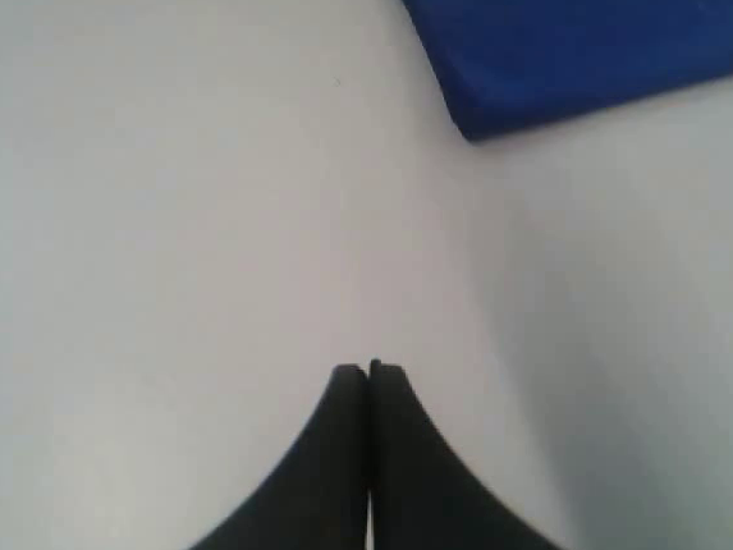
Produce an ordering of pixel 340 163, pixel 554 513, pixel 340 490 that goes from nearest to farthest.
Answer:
1. pixel 340 490
2. pixel 554 513
3. pixel 340 163

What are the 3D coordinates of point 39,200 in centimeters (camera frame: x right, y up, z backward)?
(-19.8, 4.5, -38.0)

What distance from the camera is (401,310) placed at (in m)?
0.359

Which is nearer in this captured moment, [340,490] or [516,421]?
[340,490]

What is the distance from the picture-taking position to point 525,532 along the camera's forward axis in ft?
0.228

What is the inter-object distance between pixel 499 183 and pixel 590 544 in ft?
0.664

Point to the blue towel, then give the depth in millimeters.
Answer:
[592,35], 411 millimeters

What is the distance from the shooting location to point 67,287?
36.0 cm

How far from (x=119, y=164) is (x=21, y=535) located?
0.210m

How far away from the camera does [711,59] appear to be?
40.5 centimetres

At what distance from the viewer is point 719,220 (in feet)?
1.259

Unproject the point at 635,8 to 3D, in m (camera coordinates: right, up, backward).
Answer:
(0.180, 0.179, -0.421)

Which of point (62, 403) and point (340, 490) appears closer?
point (340, 490)

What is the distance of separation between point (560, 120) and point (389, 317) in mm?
175

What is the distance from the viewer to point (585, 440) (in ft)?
1.100

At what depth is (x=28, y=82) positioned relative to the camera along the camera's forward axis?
41.2cm

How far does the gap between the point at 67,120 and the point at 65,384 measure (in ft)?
0.565

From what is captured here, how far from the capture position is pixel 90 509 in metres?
0.317
